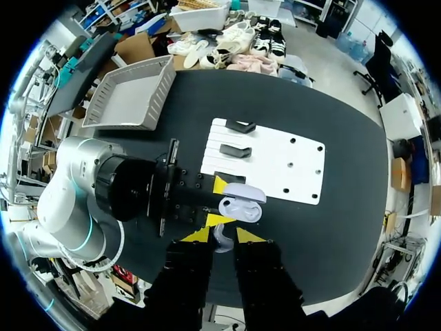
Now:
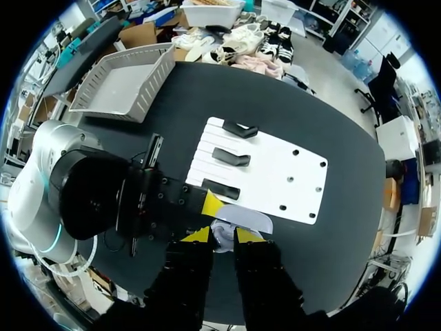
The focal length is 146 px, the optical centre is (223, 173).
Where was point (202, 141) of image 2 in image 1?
[209, 139]
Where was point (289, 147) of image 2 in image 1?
[286, 136]
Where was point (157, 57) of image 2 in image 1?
[159, 70]
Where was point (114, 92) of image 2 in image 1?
[123, 105]
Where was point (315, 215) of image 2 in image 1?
[317, 196]
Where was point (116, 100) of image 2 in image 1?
[126, 112]
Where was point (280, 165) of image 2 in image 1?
[279, 153]
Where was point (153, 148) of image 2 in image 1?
[172, 149]
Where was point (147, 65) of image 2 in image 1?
[149, 77]
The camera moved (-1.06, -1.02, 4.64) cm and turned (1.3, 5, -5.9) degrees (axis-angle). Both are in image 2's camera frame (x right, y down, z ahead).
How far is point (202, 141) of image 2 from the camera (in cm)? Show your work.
Match in image 1: (209, 139)
Lens distortion: small
Corrected for the turn = (209, 139) rotated by (-1.3, -5, 5.9) degrees = (200, 140)
Shift in x = 200 - 202 = -2 px, too small to triangulate
Estimated depth: about 29.0 cm
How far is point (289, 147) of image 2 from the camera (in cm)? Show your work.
Match in image 1: (286, 136)
Lens distortion: too large to triangulate
Estimated depth: about 29.0 cm
